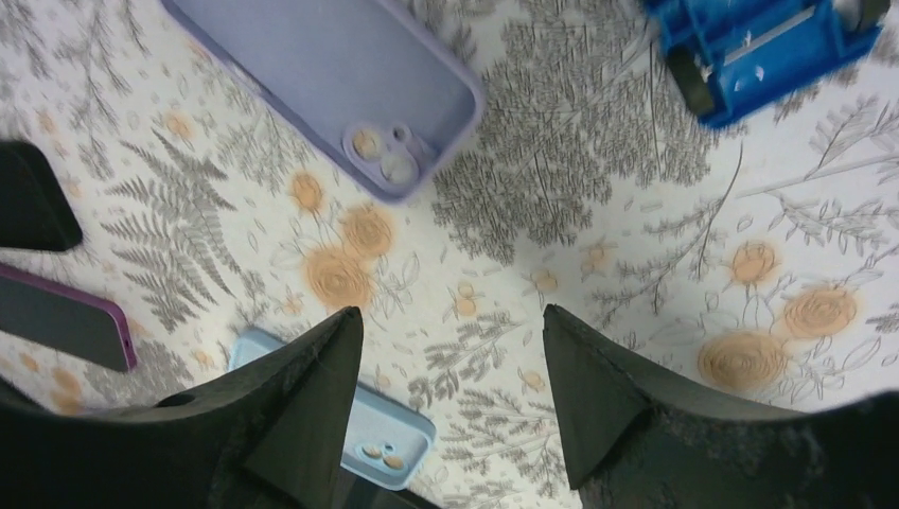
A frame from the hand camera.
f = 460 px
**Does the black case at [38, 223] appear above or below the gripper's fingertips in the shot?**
above

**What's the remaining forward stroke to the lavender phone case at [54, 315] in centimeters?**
11 cm

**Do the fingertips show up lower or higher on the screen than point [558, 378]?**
higher

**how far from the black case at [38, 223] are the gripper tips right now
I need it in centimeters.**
33 cm

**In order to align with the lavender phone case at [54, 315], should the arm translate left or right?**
left

